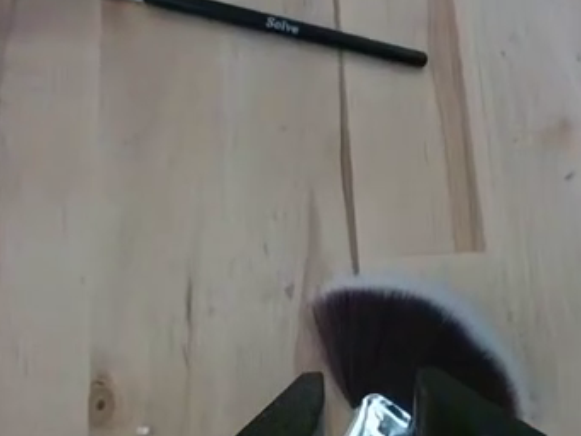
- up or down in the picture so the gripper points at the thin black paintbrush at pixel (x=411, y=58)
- Up
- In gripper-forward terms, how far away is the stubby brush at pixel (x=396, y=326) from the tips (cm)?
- Roughly 6.6 cm
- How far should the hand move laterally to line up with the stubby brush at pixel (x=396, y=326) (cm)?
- Right by 1.4 cm
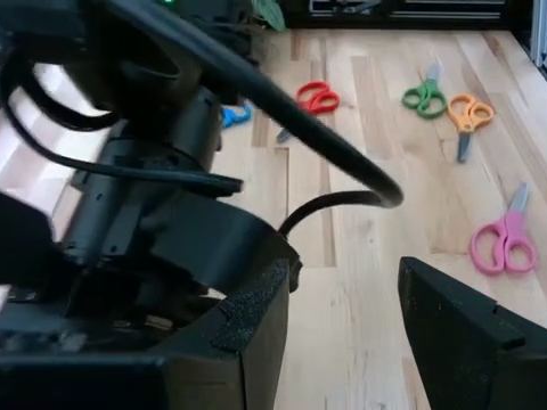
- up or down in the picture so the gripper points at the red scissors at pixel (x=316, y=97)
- Up
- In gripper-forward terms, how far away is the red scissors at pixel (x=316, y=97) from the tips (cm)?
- Roughly 39.7 cm
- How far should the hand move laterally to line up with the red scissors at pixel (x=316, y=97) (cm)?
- Left by 0.5 cm
